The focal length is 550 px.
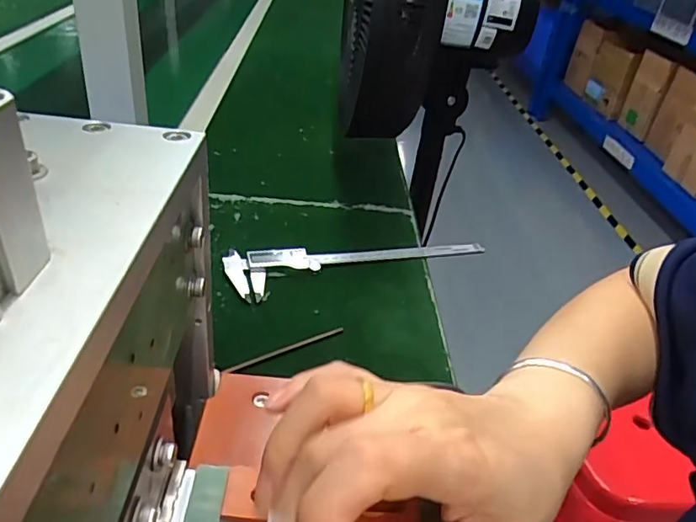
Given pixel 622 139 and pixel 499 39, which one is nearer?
pixel 499 39

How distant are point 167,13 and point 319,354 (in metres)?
2.075

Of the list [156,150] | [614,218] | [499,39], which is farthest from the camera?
[614,218]

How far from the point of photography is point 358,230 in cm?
67.4

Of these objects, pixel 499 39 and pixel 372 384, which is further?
pixel 499 39

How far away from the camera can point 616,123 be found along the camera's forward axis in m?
2.597

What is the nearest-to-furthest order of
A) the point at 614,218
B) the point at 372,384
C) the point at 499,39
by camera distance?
the point at 372,384 → the point at 499,39 → the point at 614,218

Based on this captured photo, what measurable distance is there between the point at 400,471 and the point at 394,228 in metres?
0.526

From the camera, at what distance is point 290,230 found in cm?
63.1

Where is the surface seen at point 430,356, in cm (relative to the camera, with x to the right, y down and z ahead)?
(7.2, 8.4, 47.8)

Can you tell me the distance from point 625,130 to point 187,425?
269.4 centimetres

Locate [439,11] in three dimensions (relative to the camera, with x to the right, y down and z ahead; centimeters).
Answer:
(12.1, -33.0, 72.6)

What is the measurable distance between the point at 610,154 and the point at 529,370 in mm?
2449

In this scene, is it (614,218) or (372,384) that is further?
(614,218)

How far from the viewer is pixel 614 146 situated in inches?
95.74

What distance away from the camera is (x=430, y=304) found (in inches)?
21.13

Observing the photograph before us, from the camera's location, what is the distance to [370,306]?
52.3 cm

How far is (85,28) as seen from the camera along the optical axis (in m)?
0.467

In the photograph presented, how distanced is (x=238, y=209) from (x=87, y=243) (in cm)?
50.2

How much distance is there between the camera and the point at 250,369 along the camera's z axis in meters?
0.438

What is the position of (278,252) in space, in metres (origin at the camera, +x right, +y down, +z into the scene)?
(-0.071, -0.009, 0.549)

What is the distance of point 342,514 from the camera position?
157 mm

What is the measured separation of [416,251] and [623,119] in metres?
2.401
